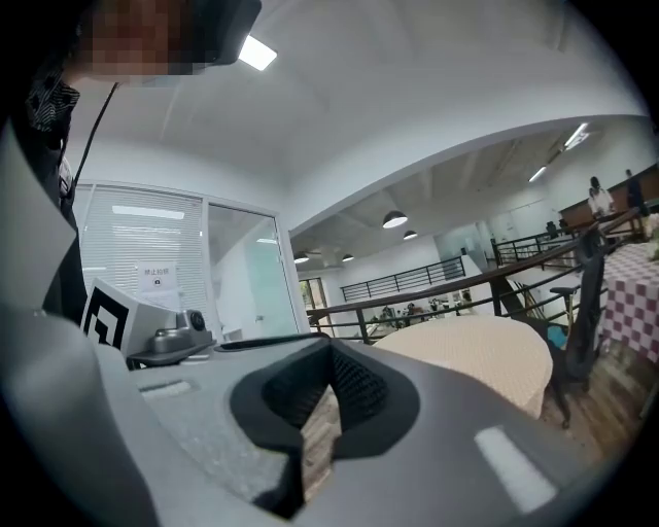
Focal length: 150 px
<question>How much farther off is the point at <382, 284> than the point at <293, 192>? [feet] No need to be exact.</question>
<answer>19</answer>
<question>Not the pixel distance, the real one: how far is the point at <426, 269> from the point at <324, 215>? [feet] No need to be exact.</question>
<answer>23</answer>
<question>Any idea how far the point at <382, 284> is from the point at <321, 215>? [feet] No need to be exact.</question>
<answer>23</answer>
<question>the point at <192, 214> vs the point at <426, 269>, which is further away</question>
<answer>point at <426, 269></answer>
<question>At what distance from the camera does the point at <321, 215> appear? [feet] No need to be exact.</question>
<answer>7</answer>
